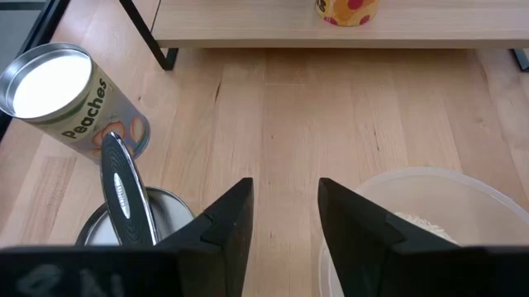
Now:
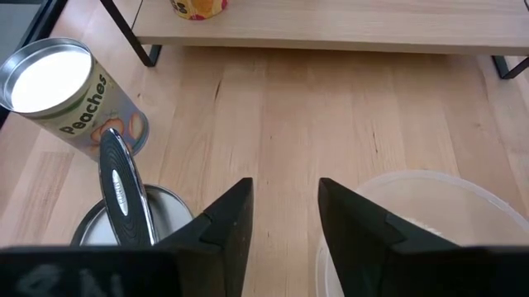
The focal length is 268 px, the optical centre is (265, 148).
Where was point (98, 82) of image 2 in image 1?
[99, 86]
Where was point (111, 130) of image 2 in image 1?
[112, 134]
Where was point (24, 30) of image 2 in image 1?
[25, 36]
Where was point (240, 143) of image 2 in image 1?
[241, 143]
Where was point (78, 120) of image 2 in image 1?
[80, 124]
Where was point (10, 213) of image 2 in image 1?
[15, 218]
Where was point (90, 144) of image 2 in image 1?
[92, 148]
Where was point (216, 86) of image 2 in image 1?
[216, 87]
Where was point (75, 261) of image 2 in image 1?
on the gripper
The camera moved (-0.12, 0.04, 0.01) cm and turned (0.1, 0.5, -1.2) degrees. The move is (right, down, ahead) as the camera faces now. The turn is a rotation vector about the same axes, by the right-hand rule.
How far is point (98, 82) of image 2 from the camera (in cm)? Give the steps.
Same point in image 1: (99, 86)
Lens distortion: small
With the camera's turn undone = (99, 86) rotated by (-0.1, -0.5, 1.2) degrees = (97, 83)
Disparity in x = 97 − 98 = -1 px, too small to triangulate
Depth by eye ≈ 19.8 cm
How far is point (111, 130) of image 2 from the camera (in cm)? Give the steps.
Same point in image 1: (112, 134)
Lens distortion: small
With the camera's turn undone = (112, 134) rotated by (-0.1, -0.5, 1.2) degrees = (109, 131)
Disparity in x = 109 − 111 = -2 px, too small to triangulate
Depth by eye ≈ 15.8 cm
